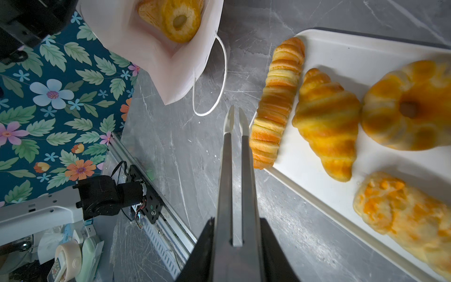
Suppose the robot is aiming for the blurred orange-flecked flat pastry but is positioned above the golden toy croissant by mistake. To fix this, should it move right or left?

right

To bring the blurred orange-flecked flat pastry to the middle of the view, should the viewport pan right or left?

right

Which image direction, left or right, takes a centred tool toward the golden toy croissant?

right

